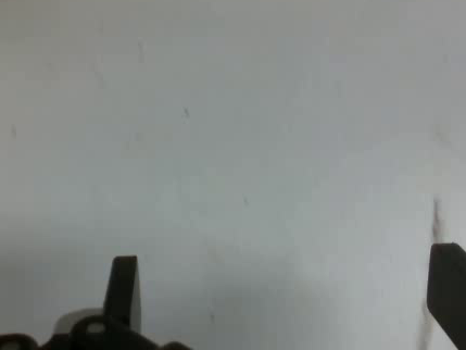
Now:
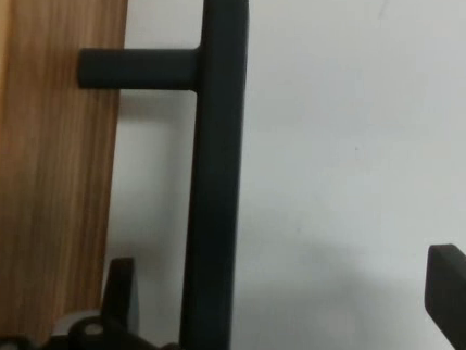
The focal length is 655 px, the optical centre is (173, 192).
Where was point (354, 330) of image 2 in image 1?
out of view
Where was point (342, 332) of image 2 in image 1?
out of view
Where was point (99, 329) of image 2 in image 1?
on the gripper
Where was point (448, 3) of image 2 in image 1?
out of view
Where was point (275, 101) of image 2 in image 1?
out of view
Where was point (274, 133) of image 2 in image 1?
out of view
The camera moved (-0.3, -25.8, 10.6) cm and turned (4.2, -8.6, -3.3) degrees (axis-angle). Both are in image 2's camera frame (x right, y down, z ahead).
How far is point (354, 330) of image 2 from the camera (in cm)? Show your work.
Match in image 1: out of view, so can't triangulate
Depth ≈ 24.4 cm
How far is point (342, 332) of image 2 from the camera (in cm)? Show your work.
Match in image 1: out of view, so can't triangulate
Depth ≈ 24.4 cm
